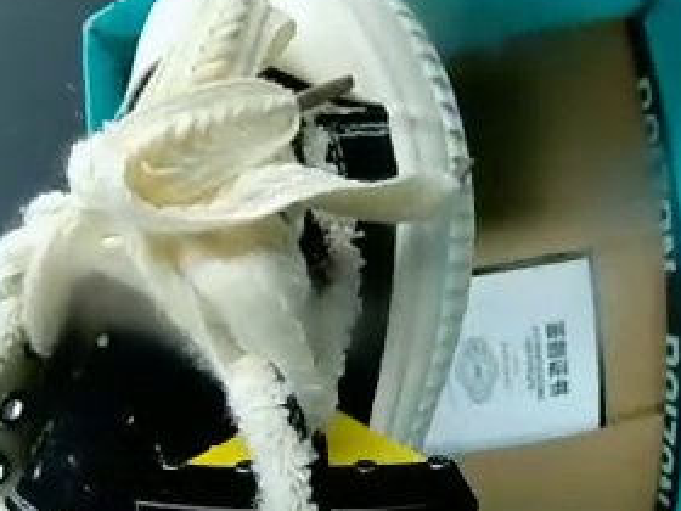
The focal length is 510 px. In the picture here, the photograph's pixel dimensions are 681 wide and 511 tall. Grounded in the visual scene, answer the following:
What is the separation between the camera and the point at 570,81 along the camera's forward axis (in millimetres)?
281

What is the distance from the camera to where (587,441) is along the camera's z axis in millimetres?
287

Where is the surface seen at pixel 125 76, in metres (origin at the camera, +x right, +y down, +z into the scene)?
(-0.095, -0.079, 0.205)

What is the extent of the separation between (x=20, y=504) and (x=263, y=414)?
0.183 feet

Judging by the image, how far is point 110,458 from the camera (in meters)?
0.090

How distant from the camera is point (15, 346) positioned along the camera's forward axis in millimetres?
88

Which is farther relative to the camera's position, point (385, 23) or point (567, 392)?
point (567, 392)

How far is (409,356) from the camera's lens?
0.411ft

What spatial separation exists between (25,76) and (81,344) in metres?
0.402

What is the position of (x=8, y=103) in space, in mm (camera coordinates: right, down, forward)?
(-301, -136, 383)

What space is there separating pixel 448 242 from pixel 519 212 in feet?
0.625

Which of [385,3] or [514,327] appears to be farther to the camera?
[514,327]

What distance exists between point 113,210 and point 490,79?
10.46 inches

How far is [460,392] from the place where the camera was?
308 millimetres

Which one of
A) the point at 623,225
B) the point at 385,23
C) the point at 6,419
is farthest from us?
the point at 623,225

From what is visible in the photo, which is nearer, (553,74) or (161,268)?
(161,268)

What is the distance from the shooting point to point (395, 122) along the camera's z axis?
11.6 cm

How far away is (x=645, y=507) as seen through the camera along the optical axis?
0.899ft

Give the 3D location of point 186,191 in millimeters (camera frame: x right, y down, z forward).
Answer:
(-27, -11, 87)

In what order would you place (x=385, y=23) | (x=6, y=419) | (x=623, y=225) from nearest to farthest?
(x=6, y=419) < (x=385, y=23) < (x=623, y=225)

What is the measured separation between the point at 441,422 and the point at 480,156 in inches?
6.53

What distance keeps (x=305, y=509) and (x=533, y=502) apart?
28.4 centimetres

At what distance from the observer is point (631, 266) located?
0.279 meters
